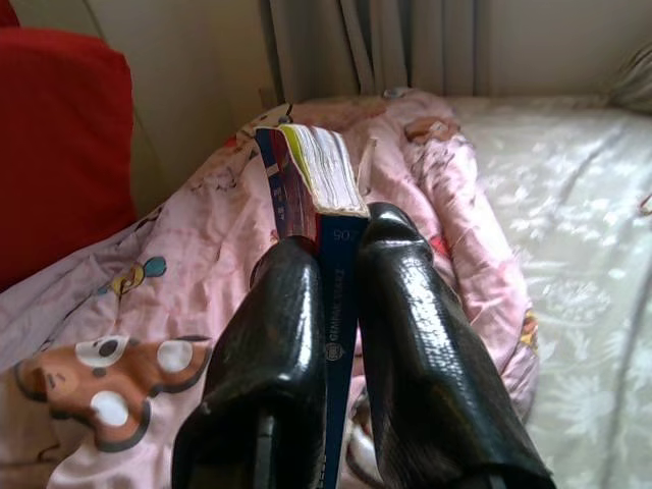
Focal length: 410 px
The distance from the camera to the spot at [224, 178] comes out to 0.941 metres.
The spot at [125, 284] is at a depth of 0.690 metres.
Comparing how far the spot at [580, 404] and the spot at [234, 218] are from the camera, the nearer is the spot at [580, 404].
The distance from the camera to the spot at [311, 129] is 0.127 metres.
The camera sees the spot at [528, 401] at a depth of 0.460 metres.
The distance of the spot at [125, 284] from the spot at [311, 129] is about 0.663 metres.
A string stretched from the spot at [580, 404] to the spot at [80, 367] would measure 0.577 metres.
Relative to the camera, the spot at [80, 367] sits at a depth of 0.463 metres.
